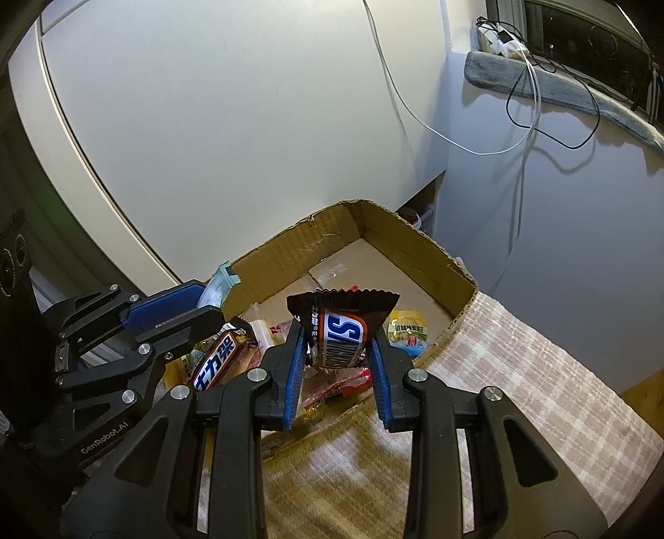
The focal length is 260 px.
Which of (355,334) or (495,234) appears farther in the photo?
(495,234)

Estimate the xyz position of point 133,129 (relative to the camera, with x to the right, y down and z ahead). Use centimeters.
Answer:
(-18.2, -12.1, 15.5)

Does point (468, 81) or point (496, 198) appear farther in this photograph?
point (496, 198)

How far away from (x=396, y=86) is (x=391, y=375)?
1.404 feet

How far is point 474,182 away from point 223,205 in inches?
22.54

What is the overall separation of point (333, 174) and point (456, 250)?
55.6cm

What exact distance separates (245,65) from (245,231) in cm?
20.2

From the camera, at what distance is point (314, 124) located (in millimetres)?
292

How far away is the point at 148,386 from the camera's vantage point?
0.261 ft

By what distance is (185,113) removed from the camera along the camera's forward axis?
185 mm

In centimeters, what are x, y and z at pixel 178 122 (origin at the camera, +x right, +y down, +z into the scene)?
(-14.8, -13.4, 18.5)

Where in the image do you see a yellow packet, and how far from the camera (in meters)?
(408, 329), 0.201 meters

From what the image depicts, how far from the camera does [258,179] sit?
28.3 centimetres

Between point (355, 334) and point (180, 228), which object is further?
point (180, 228)

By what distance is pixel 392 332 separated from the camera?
0.198m

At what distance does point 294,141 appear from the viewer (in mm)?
289

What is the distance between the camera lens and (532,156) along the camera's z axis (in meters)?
0.379

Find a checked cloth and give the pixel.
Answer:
(539,394)

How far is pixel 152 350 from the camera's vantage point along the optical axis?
0.093m
